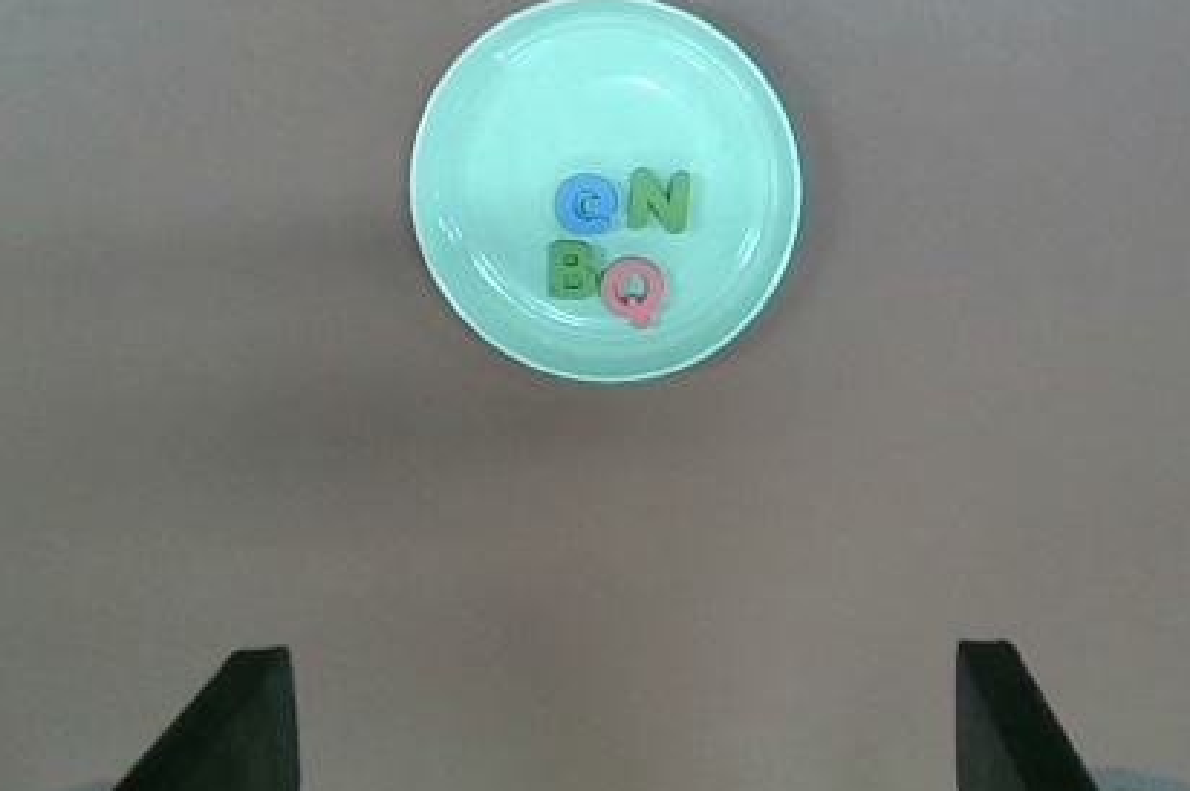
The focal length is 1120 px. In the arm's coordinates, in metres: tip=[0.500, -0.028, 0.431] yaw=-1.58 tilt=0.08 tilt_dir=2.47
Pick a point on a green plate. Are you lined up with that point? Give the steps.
Green plate: pixel (495, 111)
Spot straight below the gripper: (709, 225)
Gap right in the image ≈ -0.110 m
Gap up in the image ≈ 0.061 m
Image right, in the arm's axes = (cos(yaw), sin(yaw)) = (cos(-1.58), sin(-1.58)) = (-0.009, -1.000)
Image up, in the arm's axes = (-sin(yaw), cos(yaw)) = (1.000, -0.009)
Move = gap right × image right + gap up × image up = -0.110 × (-0.009, -1.000) + 0.061 × (1.000, -0.009) = (0.062, 0.109) m
Target = tip + move = (0.500, -0.028) + (0.062, 0.109) = (0.562, 0.081) m
Distance to move = √(0.062² + 0.109²) = 0.125 m
Lined up (within 0.02 m)? 0.125 ≥ 0.02, so no
